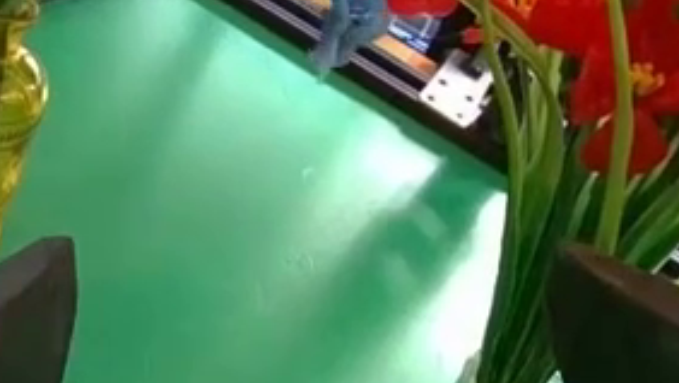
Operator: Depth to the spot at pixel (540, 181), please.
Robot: Roughly 19.6 centimetres.
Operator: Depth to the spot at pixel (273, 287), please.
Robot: Roughly 46.9 centimetres.
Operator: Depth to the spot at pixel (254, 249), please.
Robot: Roughly 49.0 centimetres.
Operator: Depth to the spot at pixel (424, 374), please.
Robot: Roughly 47.8 centimetres.
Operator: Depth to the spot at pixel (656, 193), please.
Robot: Roughly 18.9 centimetres.
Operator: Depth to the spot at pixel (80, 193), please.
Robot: Roughly 44.7 centimetres.
